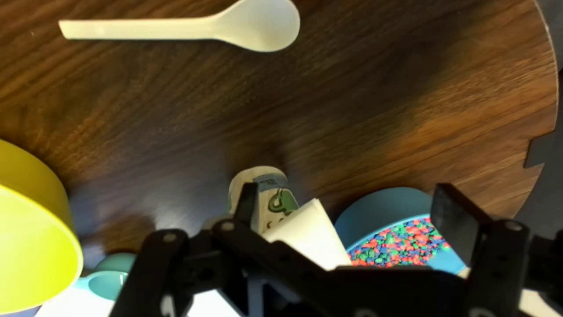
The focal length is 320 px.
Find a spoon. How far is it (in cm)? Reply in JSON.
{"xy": [180, 29], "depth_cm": 20.7}
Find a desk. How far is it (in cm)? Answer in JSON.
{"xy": [352, 101], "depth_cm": 27.2}
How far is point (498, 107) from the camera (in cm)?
30.8
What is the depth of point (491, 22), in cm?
24.6
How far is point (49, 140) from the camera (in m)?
0.247
